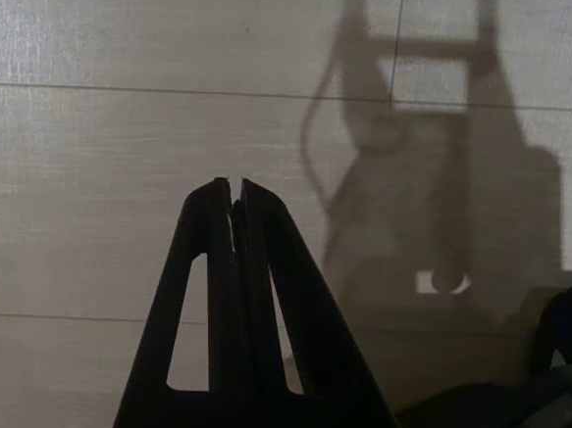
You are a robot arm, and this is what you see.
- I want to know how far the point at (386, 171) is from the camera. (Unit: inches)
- Approximately 21.7 inches.
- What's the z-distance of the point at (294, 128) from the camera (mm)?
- 532 millimeters or so.
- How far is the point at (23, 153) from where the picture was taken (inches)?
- 19.6 inches or so.
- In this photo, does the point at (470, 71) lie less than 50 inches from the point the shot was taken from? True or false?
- true
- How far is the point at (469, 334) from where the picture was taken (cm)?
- Somewhere near 59.6 centimeters.
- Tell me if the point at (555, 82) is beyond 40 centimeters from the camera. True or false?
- true
